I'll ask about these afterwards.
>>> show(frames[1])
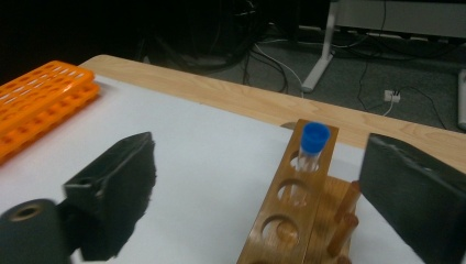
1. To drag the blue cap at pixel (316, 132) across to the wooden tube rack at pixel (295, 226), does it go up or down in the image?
down
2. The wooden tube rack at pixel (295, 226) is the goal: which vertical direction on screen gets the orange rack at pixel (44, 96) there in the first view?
down
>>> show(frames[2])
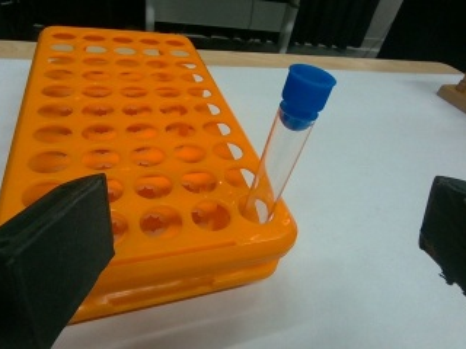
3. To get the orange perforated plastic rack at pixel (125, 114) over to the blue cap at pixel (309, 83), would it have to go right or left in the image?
right
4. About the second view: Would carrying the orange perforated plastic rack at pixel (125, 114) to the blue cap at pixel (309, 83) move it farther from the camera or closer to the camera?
closer
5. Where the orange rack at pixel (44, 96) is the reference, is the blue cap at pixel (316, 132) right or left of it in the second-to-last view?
right
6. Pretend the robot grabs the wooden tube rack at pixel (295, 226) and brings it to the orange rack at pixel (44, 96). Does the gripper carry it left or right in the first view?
left
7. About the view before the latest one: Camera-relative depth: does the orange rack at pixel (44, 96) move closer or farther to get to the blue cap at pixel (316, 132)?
closer
